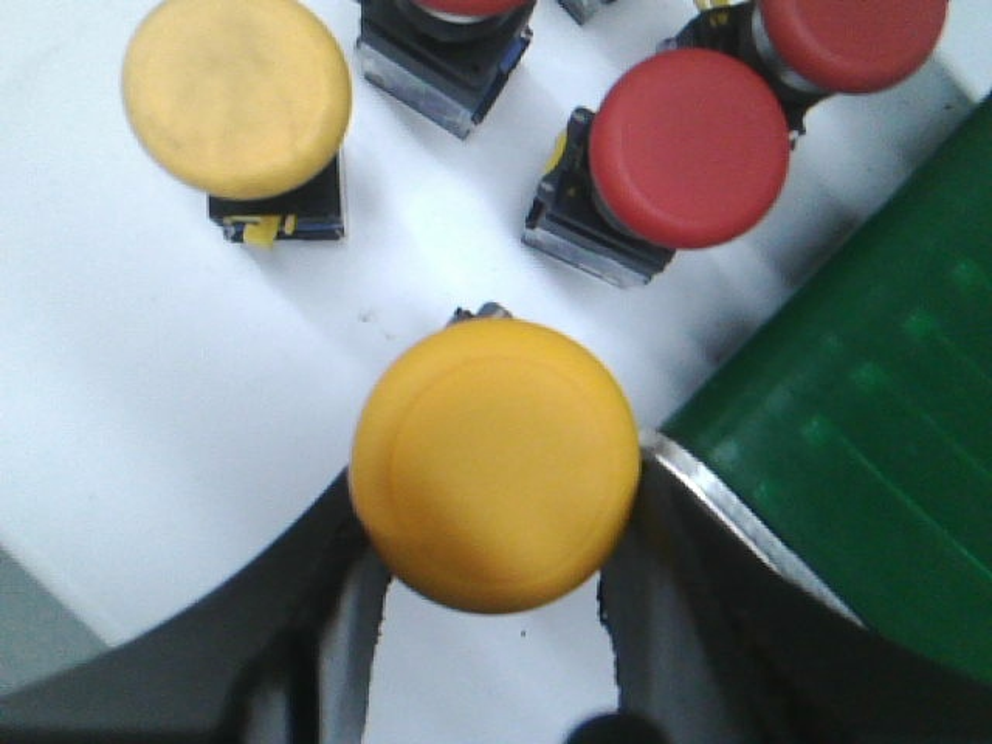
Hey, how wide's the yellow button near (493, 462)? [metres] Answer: 0.039 metres
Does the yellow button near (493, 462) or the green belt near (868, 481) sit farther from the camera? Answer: the green belt
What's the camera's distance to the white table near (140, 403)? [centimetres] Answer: 20.0 centimetres
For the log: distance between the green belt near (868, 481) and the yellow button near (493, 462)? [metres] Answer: 0.090 metres
